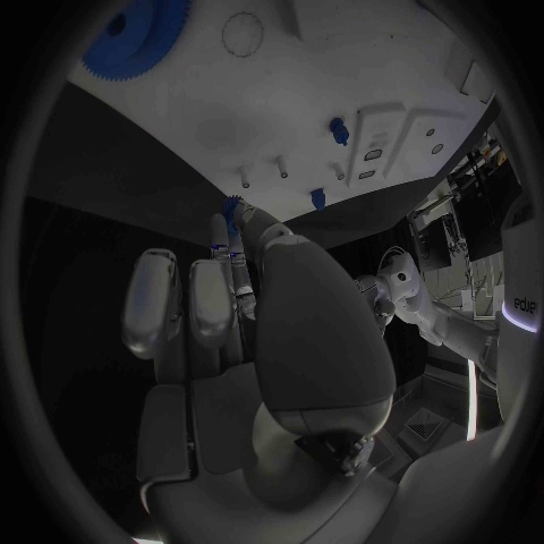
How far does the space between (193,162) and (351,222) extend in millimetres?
405

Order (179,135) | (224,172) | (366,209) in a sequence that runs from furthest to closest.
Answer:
(366,209)
(224,172)
(179,135)

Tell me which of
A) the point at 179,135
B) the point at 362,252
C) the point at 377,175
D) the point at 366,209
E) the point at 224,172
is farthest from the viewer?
the point at 362,252

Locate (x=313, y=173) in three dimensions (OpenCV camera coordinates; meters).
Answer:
(0.057, -0.101, 0.176)

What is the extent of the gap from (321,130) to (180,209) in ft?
0.599

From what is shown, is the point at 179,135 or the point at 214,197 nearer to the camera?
the point at 179,135

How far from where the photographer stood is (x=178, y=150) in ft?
0.328

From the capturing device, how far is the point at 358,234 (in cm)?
51.1

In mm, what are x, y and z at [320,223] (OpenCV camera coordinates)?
(124, -92, 349)

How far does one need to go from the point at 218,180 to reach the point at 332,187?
0.554 ft

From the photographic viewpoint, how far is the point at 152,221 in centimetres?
17.4

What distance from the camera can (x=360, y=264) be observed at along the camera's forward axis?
1027 mm

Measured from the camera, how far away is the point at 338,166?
6.44 inches

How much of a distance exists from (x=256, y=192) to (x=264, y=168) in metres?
0.040

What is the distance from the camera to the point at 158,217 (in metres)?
0.171

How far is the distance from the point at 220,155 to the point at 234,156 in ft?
0.044

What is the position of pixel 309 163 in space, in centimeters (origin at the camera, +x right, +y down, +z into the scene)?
(4.8, -10.1, 15.7)

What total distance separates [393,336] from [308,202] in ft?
4.475

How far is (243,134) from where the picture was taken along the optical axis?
0.108 m

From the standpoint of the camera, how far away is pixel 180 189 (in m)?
0.144

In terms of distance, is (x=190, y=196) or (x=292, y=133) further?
(x=190, y=196)

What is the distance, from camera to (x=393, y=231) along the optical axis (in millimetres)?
1058

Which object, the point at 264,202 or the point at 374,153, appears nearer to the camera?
the point at 374,153
